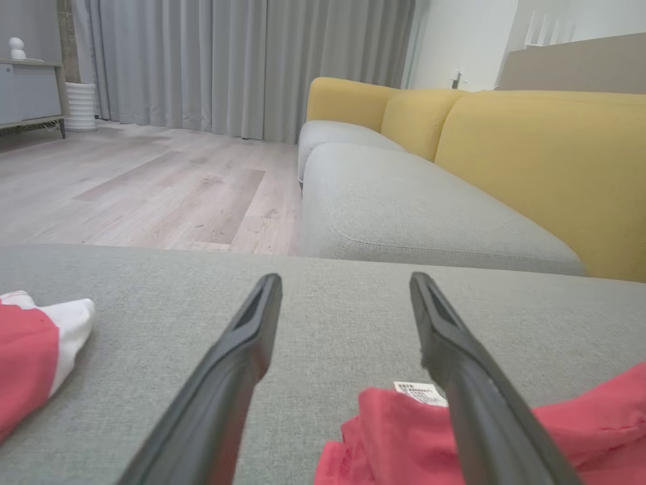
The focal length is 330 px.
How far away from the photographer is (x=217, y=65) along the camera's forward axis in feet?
10.79

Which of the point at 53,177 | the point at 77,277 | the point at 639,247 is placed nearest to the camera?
the point at 77,277

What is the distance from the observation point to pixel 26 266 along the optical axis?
12.99 inches

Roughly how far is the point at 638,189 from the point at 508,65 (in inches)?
52.09

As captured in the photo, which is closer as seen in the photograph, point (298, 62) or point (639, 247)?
point (639, 247)

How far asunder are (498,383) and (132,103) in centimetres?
408.0

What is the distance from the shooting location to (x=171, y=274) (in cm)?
33.6

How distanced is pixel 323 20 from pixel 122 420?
3761 millimetres

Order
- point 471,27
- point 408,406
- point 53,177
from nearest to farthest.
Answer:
point 408,406
point 53,177
point 471,27

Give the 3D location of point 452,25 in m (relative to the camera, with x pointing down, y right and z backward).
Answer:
(-1.544, 0.919, -2.308)

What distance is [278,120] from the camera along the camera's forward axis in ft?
11.62

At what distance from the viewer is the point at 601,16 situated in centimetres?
134.4

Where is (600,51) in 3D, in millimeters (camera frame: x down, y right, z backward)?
(-673, 970, -1078)

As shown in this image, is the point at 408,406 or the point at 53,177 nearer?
the point at 408,406

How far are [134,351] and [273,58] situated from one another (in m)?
3.63

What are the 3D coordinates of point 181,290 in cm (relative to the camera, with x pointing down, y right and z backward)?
(4.5, -12.9, -30.7)

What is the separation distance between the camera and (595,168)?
27.50 inches

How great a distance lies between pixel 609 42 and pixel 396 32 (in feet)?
8.73

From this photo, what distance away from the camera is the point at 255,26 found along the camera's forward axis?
317.9 cm

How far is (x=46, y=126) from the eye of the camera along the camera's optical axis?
2605 millimetres

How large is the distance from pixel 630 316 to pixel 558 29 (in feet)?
6.04

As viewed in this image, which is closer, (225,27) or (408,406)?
(408,406)

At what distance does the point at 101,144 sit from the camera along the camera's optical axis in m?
2.46
